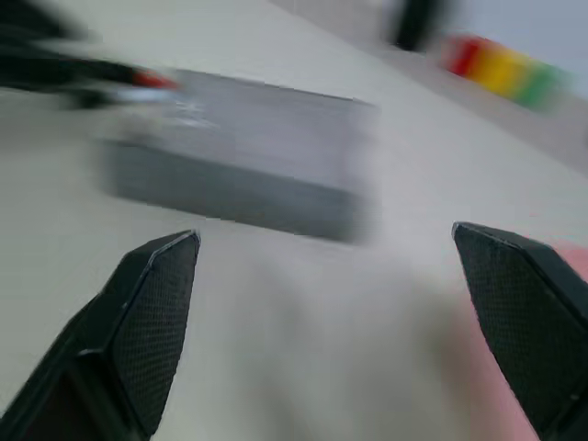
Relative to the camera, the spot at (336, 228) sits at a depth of 22.4 centimetres.
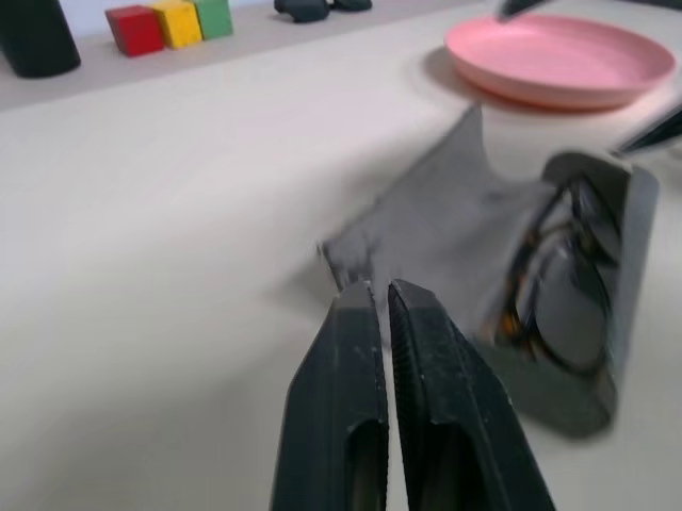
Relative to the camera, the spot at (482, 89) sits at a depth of 35.2 centimetres.
